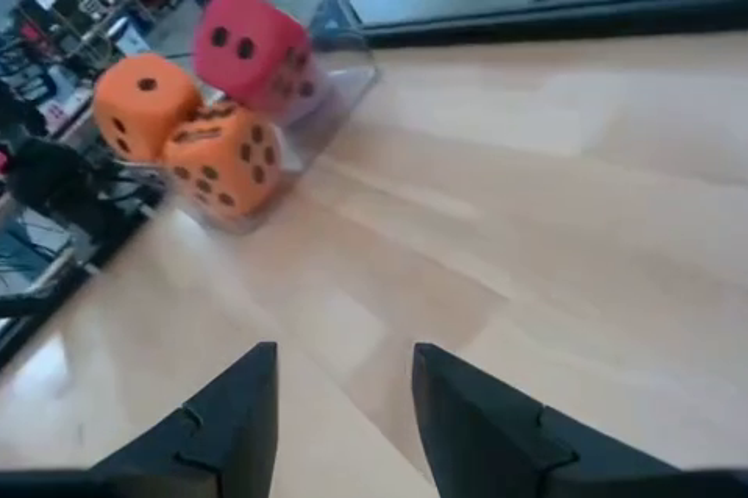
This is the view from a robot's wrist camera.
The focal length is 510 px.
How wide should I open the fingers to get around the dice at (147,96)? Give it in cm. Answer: approximately 8.4 cm
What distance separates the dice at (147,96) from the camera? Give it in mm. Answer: approximately 462 mm
